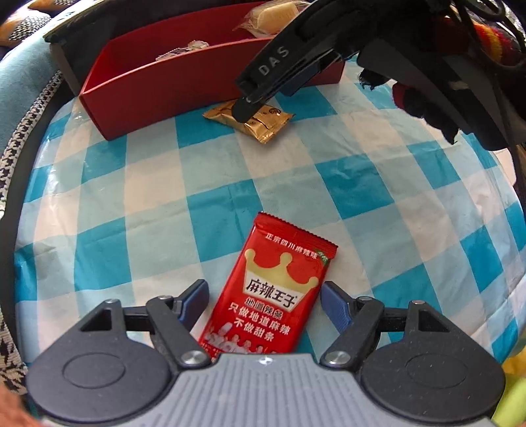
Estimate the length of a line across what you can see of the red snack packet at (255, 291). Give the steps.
Actual size ≈ 5.3 cm
Opposite edges: (227, 278), (308, 316)
Size in pixels = √((308 - 227)² + (316 - 278)²) = 89 px
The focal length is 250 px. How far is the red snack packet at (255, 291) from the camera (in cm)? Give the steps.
Distance from the camera = focal length × actual size / size in pixels = 250 × 5.3 / 89 = 14.9 cm
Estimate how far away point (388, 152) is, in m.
0.210
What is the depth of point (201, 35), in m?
0.282
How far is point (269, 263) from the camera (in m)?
0.144
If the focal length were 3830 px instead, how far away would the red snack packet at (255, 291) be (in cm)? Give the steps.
Distance from the camera = focal length × actual size / size in pixels = 3830 × 5.3 / 89 = 228.1 cm
